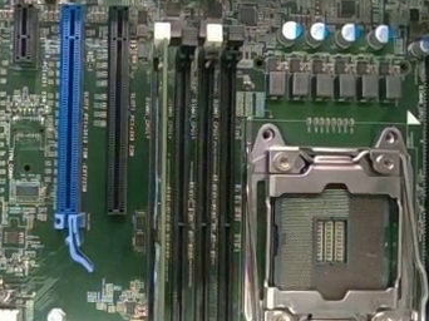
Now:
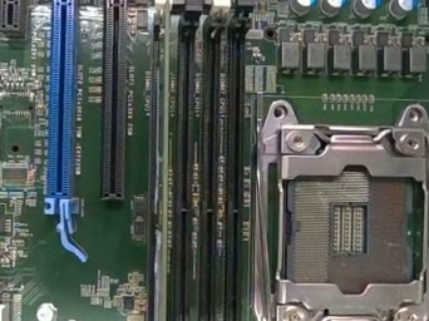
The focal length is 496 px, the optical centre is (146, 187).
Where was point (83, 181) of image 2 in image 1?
[89, 197]
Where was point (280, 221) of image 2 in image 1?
[268, 234]
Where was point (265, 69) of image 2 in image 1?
[254, 95]
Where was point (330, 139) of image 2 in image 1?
[313, 160]
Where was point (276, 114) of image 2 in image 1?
[265, 136]
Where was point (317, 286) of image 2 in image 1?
[302, 293]
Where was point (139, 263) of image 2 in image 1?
[140, 272]
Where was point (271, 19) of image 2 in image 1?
[260, 50]
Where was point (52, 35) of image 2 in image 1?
[61, 65]
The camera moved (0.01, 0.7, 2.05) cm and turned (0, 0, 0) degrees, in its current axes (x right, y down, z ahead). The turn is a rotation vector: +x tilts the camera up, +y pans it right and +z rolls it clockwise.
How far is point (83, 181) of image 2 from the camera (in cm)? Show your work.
In image 1: (89, 197)
Lens distortion: small
Without the rotation = (89, 197) rotated by (0, 0, 0) degrees = (89, 197)
Shift in y = 197 - 181 = 16 px
Pixels from centre = 197 - 187 = 10 px
Depth = (focal length * move down - pixels from centre * move ahead) / shift = (496 * 0.7 - 10 * 2.05) / 16 = (347.2 - 20.5) / 16 = 326.7 / 16 = 20.4 cm
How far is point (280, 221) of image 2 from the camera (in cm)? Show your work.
In image 1: (268, 234)
Lens distortion: small
Without the rotation = (268, 234) rotated by (0, 0, 0) degrees = (268, 234)
Shift in y = 234 - 221 = 13 px
Pixels from centre = 234 - 187 = 47 px
Depth = (focal length * move down - pixels from centre * move ahead) / shift = (496 * 0.7 - 47 * 2.05) / 13 = (347.2 - 96.35) / 13 = 250.85 / 13 = 19.3 cm
